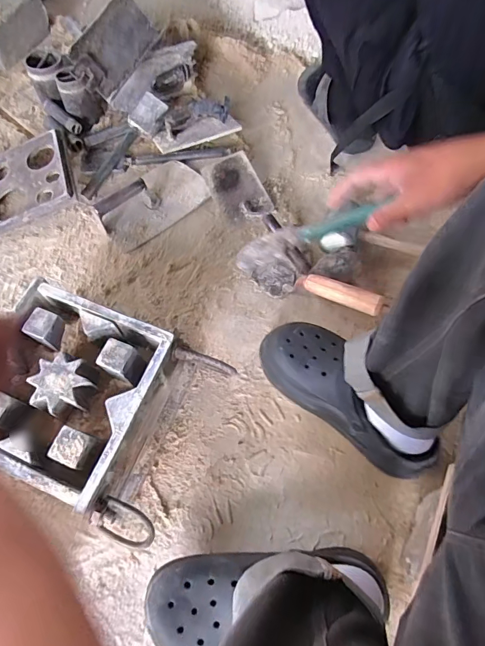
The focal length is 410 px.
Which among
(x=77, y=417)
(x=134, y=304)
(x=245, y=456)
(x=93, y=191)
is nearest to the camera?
(x=77, y=417)

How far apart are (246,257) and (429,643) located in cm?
39.1

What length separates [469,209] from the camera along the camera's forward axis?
315mm

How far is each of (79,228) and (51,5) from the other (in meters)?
0.801

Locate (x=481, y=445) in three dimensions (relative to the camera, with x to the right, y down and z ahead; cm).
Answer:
(20.3, 10.3, 37.5)

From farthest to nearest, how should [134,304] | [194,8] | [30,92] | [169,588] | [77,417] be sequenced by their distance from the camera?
[194,8], [30,92], [134,304], [77,417], [169,588]

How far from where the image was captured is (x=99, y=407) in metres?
0.558

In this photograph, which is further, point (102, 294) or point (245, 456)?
point (102, 294)

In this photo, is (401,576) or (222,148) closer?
(401,576)

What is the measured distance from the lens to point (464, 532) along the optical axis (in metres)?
0.382

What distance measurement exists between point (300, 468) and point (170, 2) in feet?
3.828

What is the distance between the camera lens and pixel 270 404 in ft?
2.089

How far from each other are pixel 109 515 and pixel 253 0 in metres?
1.205

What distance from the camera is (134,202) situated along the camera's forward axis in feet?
2.556

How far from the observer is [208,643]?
0.460m

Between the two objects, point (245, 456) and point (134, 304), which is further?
point (134, 304)

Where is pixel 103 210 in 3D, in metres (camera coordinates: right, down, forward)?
(-0.246, -0.199, 0.703)

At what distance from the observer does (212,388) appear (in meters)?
0.649

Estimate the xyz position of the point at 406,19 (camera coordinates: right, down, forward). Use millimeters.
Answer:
(255, -476, 641)

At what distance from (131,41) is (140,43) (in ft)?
0.073

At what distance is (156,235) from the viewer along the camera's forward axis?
762 millimetres

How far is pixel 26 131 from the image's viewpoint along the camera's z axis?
85.2 centimetres

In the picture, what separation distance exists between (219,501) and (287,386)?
0.185 meters
